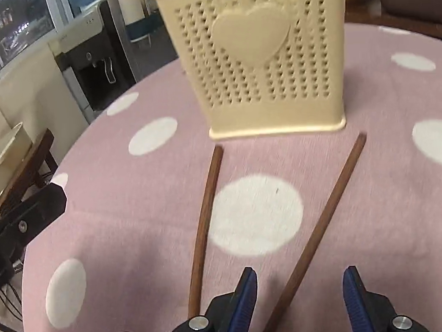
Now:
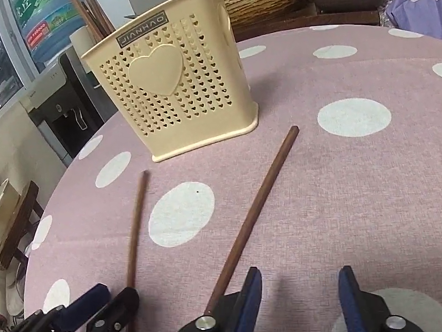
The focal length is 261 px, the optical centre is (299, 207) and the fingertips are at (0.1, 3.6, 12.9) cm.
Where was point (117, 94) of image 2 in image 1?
[189, 49]
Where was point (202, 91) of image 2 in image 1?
[299, 73]
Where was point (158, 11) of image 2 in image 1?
out of view
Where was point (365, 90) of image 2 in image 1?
out of view
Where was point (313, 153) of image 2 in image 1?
[415, 177]
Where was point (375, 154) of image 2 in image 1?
out of view
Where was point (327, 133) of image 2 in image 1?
[426, 156]
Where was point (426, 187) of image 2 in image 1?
out of view
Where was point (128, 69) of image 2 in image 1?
[213, 23]
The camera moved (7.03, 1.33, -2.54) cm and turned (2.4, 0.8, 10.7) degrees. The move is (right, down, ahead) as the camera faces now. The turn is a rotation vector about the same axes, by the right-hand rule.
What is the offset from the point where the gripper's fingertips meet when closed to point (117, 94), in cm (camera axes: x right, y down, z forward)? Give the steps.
In image 1: (189, 49)
Lens distortion: too large to triangulate
Depth ≈ 19.4 cm
Right of the camera ≈ -18.2 cm
Down from the camera ≈ -11.3 cm
Offset = (right, down, depth) - fingertips = (-18.2, -11.3, 19.4) - (0.1, 3.6, 12.9) = (-18.3, -14.9, 6.5) cm
If I closed now, would that point be between the fingertips? no
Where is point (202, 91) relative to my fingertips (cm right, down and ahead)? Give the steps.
In image 1: (299, 73)
Lens distortion: too large to triangulate
Depth ≈ 21.8 cm
Right of the camera ≈ -9.2 cm
Down from the camera ≈ -10.9 cm
Offset = (right, down, depth) - fingertips = (-9.2, -10.9, 21.8) - (0.1, 3.6, 12.9) = (-9.3, -14.5, 8.9) cm
If I closed now, would that point be between the fingertips? no
